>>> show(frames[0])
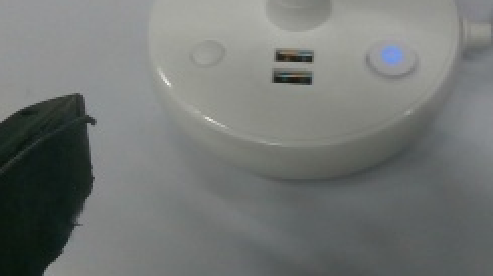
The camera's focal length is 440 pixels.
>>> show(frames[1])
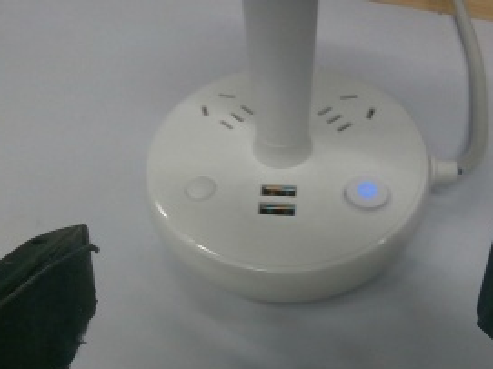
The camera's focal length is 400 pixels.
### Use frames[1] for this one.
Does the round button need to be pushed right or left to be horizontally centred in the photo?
Left.

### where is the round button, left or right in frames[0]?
Right.

